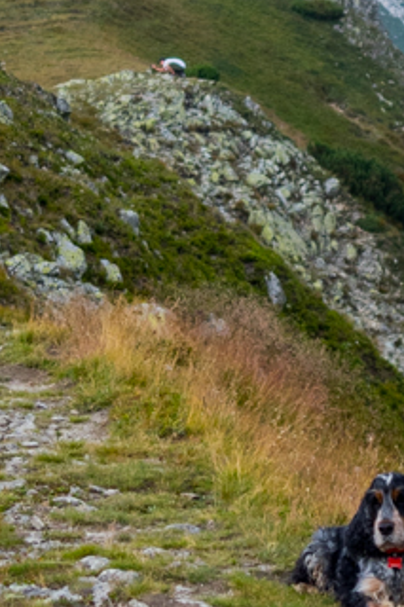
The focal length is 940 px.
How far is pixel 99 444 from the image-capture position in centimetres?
1012

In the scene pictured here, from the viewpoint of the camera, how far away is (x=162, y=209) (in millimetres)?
23695

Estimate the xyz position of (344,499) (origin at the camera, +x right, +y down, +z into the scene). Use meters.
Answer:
(1.31, 1.76, 8.96)

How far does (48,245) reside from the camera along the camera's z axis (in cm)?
1714

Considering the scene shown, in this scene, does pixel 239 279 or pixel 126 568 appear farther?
pixel 239 279

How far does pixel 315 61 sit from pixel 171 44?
10256 mm

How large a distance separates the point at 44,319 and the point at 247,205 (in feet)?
59.0

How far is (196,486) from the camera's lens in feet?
30.7

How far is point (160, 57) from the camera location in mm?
51413

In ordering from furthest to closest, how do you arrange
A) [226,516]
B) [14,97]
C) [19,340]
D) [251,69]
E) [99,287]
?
1. [251,69]
2. [14,97]
3. [99,287]
4. [19,340]
5. [226,516]

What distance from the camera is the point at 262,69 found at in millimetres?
55148

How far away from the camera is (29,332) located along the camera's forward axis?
13.3 m

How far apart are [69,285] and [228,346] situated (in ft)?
13.3

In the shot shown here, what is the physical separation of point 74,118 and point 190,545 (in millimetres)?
25875

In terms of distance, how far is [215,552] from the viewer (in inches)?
315

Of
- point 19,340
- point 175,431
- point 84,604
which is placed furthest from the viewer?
point 19,340

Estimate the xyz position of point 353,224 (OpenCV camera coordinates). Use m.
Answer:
(5.77, -3.00, 35.51)

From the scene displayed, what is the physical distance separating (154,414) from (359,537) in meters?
3.90

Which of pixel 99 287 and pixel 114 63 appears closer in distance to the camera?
pixel 99 287

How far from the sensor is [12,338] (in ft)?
43.4

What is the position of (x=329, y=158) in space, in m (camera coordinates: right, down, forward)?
(5.62, -6.40, 40.96)

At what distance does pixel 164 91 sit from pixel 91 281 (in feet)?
64.1

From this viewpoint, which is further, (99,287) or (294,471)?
(99,287)
